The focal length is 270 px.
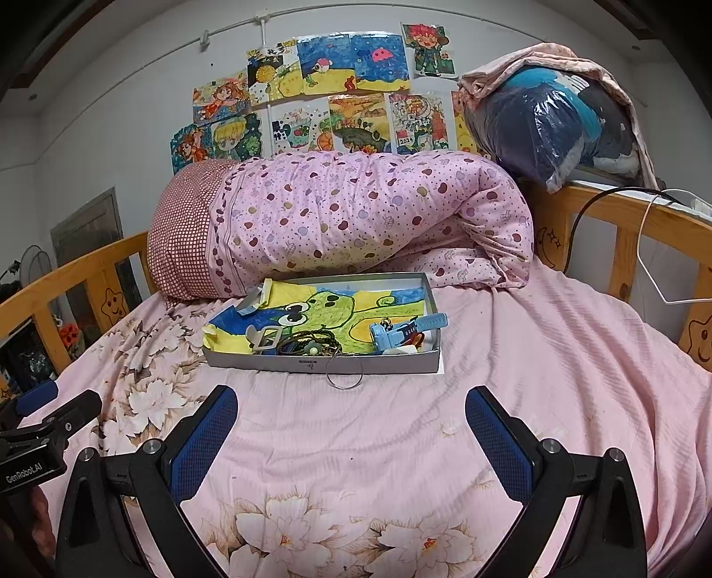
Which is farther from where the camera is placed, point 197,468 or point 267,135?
point 267,135

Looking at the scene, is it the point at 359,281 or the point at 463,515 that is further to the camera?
the point at 359,281

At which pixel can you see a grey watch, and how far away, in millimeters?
(266, 336), 395 millimeters

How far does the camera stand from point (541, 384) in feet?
0.799

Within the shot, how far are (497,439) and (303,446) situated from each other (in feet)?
0.704

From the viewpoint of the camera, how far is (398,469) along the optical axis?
20.5cm

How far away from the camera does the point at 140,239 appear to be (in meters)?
0.626

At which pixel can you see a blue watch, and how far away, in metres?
(400, 331), 0.339 metres

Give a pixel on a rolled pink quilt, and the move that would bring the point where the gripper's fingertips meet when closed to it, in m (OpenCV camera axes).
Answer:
(356, 218), offset (0.008, -0.204, 0.350)

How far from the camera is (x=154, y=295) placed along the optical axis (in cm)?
62.0

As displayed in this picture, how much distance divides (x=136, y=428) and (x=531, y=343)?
1.774 feet

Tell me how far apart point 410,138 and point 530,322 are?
1070 mm

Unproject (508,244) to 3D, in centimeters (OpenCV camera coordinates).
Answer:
(29.4, -12.3, 44.1)

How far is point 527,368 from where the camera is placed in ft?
0.889

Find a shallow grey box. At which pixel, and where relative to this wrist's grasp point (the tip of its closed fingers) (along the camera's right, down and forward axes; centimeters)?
(320,360), offset (-4.0, 2.6, 20.5)

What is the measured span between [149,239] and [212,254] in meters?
0.251

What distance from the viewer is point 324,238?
19.64 inches

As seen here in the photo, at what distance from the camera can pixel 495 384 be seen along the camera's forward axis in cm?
26.7

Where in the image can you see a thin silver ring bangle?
(344, 372)

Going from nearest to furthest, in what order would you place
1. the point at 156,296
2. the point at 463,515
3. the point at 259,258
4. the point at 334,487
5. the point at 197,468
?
the point at 197,468, the point at 463,515, the point at 334,487, the point at 259,258, the point at 156,296

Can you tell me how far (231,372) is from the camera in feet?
1.201

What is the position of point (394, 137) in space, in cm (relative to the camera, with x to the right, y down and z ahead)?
(19.8, -78.3, 105.4)
